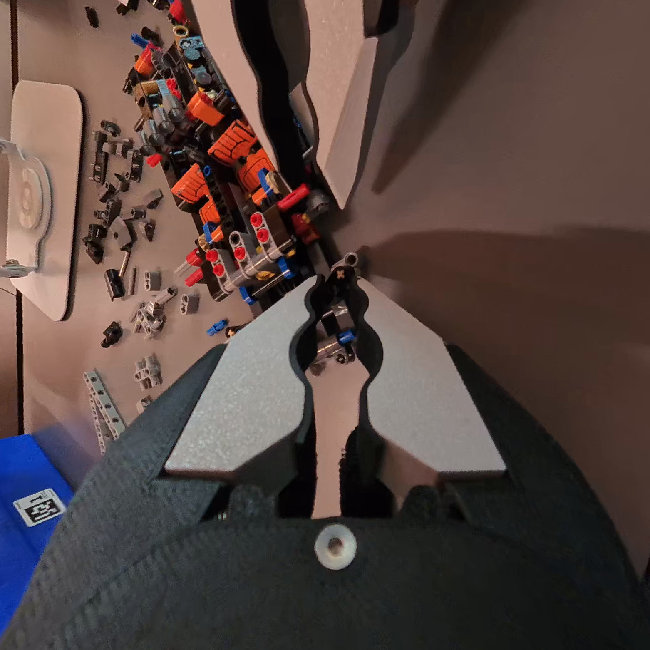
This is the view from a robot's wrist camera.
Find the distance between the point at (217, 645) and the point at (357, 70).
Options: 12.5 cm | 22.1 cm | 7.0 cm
12.5 cm
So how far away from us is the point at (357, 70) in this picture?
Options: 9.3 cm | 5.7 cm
9.3 cm
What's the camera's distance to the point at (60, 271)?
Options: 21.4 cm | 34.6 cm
34.6 cm
